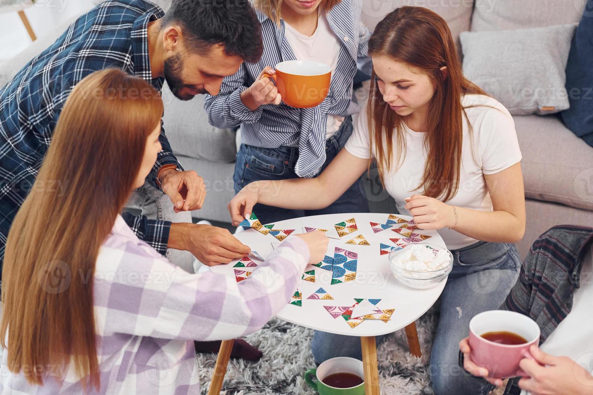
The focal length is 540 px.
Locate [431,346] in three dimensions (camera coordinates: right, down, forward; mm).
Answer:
(465, 512, 1840)

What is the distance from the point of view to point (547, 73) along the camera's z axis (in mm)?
2215

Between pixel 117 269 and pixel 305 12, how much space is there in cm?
99

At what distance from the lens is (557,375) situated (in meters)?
0.89

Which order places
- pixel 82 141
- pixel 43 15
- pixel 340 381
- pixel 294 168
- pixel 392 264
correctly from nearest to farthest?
pixel 82 141
pixel 392 264
pixel 340 381
pixel 294 168
pixel 43 15

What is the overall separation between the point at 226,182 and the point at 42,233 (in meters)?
1.61

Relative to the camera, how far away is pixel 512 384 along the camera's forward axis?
4.15 feet

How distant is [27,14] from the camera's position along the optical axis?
141 inches

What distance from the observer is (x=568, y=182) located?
197 centimetres

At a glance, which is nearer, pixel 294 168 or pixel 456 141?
pixel 456 141

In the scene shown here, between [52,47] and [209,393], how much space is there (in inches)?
40.2

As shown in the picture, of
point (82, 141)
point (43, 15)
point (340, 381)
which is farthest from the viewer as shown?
point (43, 15)

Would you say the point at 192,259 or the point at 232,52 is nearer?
the point at 232,52

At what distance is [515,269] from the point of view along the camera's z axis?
167 cm

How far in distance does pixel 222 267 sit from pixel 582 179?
4.59ft

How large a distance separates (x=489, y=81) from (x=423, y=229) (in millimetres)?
1092

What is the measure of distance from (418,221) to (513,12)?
1.50 m

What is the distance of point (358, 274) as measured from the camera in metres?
1.30

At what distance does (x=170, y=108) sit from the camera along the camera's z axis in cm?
255

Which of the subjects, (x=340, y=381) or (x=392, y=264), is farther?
(x=340, y=381)

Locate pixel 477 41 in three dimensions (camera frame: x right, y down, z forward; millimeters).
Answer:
(803, -695, 2381)

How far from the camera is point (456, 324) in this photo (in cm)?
160

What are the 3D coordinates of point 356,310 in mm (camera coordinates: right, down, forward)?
(134, 251, 1188)
